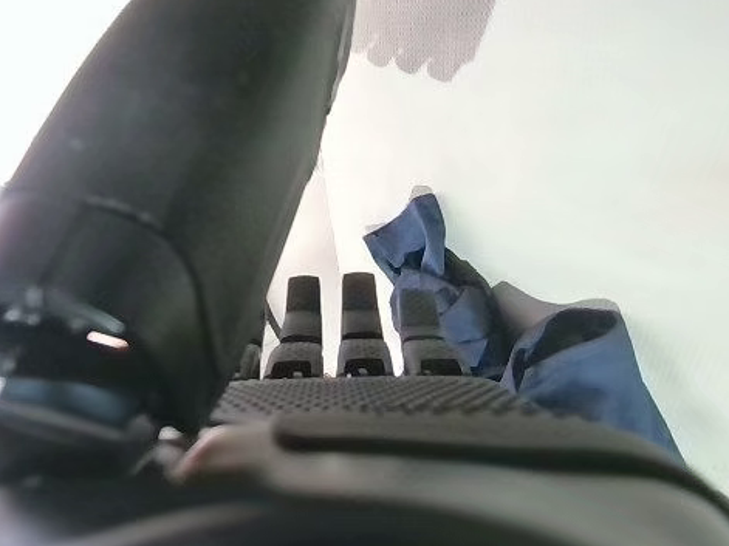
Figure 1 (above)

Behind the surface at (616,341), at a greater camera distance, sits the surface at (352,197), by 0.26 metres.
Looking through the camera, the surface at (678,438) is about 0.41 metres away.
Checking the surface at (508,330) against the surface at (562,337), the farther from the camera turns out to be the surface at (508,330).
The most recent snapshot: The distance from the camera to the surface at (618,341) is 0.39 metres.
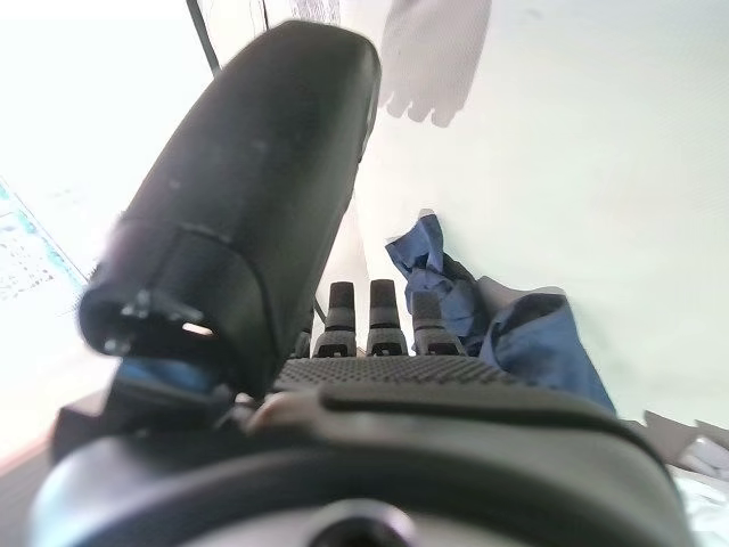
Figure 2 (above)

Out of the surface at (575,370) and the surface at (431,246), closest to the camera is the surface at (575,370).
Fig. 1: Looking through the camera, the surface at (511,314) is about 0.50 metres away.
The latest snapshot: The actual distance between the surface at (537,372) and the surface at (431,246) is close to 0.20 metres.
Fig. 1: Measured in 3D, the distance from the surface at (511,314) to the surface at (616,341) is 0.12 metres.
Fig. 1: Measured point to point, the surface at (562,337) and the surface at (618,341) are 0.04 metres apart.
